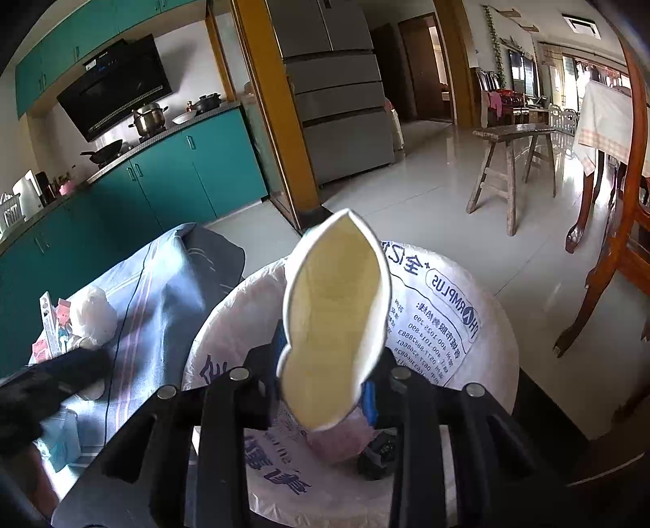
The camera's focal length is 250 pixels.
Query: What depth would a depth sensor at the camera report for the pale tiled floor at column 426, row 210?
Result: The range from the camera to the pale tiled floor at column 426, row 210 is 126.7cm.
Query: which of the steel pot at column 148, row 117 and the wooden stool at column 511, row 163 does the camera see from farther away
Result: Between the steel pot at column 148, row 117 and the wooden stool at column 511, row 163, the object deeper in the scene is the steel pot.
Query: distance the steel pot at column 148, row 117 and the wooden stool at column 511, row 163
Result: Going straight from the steel pot at column 148, row 117 to the wooden stool at column 511, row 163 covers 228.9cm.
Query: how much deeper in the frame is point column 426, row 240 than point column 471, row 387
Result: The depth of point column 426, row 240 exceeds that of point column 471, row 387 by 100.4cm.
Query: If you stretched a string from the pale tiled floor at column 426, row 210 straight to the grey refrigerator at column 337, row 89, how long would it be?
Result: Straight-line distance, the pale tiled floor at column 426, row 210 to the grey refrigerator at column 337, row 89: 106.1cm.
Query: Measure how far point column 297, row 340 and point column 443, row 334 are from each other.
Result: The real-world distance between point column 297, row 340 and point column 443, row 334 is approximately 21.9cm.
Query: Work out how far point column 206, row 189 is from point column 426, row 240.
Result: The distance separating point column 206, row 189 and point column 426, row 240 is roughly 147.9cm.
